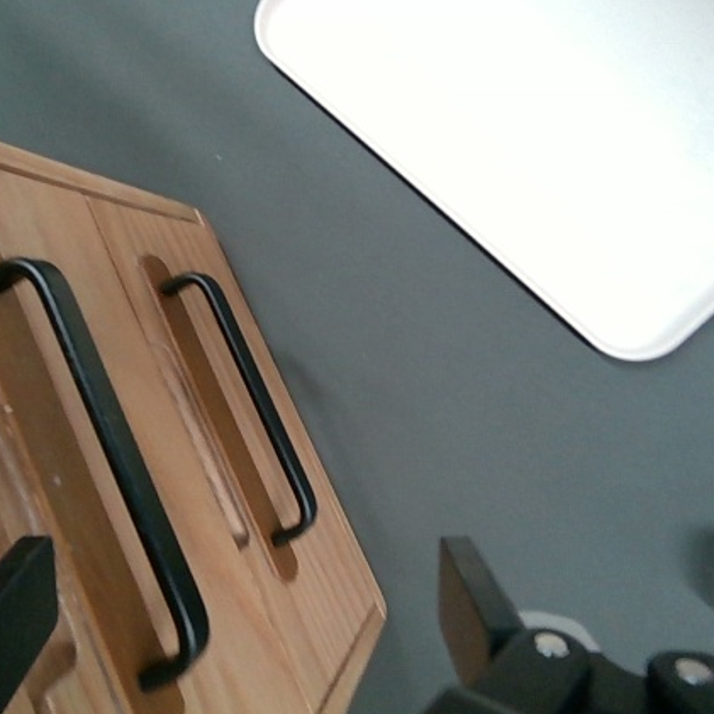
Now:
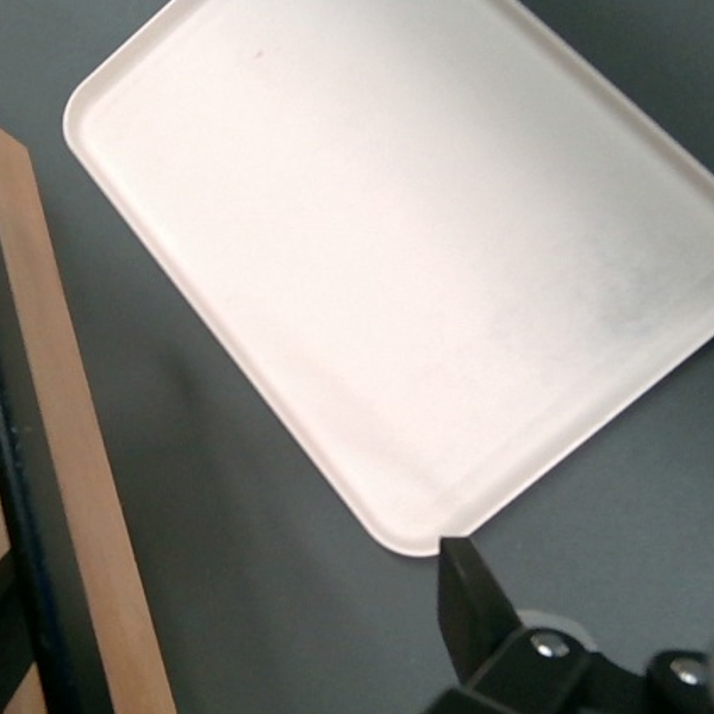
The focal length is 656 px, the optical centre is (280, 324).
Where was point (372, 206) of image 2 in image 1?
[560, 58]
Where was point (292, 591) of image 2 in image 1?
[526, 404]
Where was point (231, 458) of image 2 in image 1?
[457, 303]
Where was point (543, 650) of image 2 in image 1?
on the gripper
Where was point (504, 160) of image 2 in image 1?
out of view
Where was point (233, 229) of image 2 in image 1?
[429, 103]
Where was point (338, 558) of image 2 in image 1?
[565, 372]
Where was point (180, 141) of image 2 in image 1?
[367, 30]
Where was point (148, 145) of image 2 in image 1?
[337, 39]
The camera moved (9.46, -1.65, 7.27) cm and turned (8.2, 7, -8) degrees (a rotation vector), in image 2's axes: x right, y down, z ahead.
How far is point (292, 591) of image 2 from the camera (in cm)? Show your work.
Same point in image 1: (526, 404)
Lens distortion: small
Without the rotation = (526, 404) rotated by (-8.2, -7, 8) degrees = (425, 525)
Disparity in x = 425 - 292 = 133 px
Pixels from centre = 425 - 280 = 145 px
Depth = (focal length · move right - pixels from centre · move ahead) / disparity = (656 · 9.46 - 145 · 7.27) / 133 = (6205.76 - 1054.15) / 133 = 5151.61 / 133 = 38.7 cm
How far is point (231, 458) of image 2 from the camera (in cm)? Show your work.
Same point in image 1: (457, 303)
Lens distortion: small
Without the rotation = (457, 303) rotated by (-8.2, -7, 8) degrees = (369, 415)
Disparity in x = 369 - 231 = 138 px
Pixels from centre = 369 - 280 = 89 px
Depth = (focal length · move right - pixels from centre · move ahead) / disparity = (656 · 9.46 - 89 · 7.27) / 138 = (6205.76 - 647.03) / 138 = 5558.73 / 138 = 40.3 cm
